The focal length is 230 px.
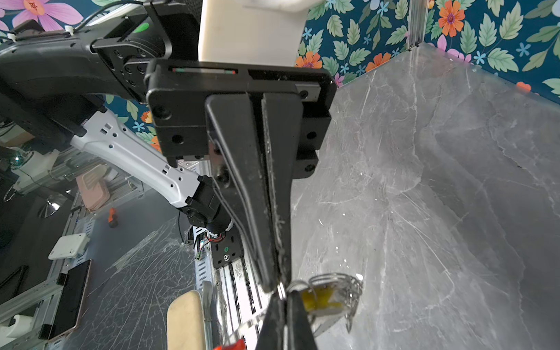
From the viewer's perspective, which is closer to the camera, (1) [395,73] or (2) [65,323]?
(2) [65,323]

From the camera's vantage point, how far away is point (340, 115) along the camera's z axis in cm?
66.5

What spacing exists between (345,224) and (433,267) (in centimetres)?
16.1

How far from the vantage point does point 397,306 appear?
0.38 m

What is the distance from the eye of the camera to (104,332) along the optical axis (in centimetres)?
52.1

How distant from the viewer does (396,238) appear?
43.1 cm

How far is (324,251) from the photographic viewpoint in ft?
1.52

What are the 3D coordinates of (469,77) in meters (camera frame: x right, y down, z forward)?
(0.493, -0.239, 0.588)

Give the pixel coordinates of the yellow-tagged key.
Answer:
(322,300)

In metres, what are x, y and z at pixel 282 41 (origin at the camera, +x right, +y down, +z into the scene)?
(0.002, -0.063, 0.117)

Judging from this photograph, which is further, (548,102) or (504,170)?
(548,102)

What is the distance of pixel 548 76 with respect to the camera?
1.579 feet

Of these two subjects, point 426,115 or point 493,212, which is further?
point 426,115

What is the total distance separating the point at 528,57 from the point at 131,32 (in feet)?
2.49

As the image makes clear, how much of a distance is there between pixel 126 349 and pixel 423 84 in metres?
0.91

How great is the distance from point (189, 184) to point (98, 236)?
1.539 feet

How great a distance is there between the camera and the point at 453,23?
2.082ft

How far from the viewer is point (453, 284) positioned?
1.200 feet
